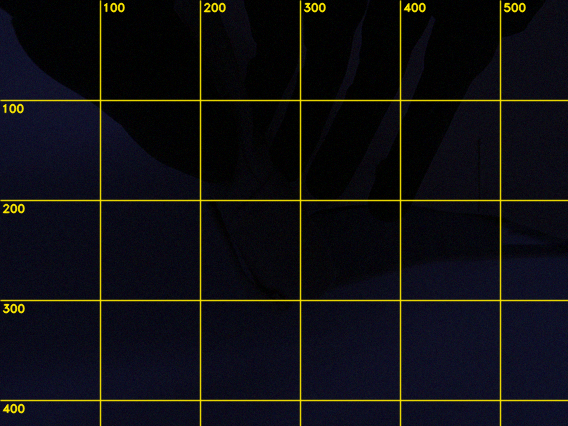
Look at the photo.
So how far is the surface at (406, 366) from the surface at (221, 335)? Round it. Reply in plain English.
As the crow flies, the surface at (406, 366) to the surface at (221, 335) is 12cm.
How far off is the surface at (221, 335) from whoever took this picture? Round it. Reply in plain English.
From where the picture was taken, the surface at (221, 335) is about 18cm away.
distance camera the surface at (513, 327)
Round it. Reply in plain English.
The distance from the camera to the surface at (513, 327) is 25cm.
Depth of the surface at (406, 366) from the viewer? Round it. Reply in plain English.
The z-distance from the camera to the surface at (406, 366) is 21cm.
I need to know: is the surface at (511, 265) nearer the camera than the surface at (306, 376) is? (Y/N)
N
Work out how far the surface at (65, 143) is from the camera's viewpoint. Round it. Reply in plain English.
The distance between the lens and the surface at (65, 143) is 17cm.
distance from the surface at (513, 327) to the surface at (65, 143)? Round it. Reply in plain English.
distance from the surface at (513, 327) to the surface at (65, 143) is roughly 30cm
